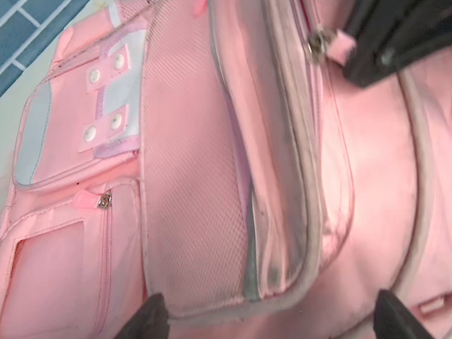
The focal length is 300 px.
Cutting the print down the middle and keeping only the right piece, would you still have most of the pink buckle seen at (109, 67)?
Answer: no
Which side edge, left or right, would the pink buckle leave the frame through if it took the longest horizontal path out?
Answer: right
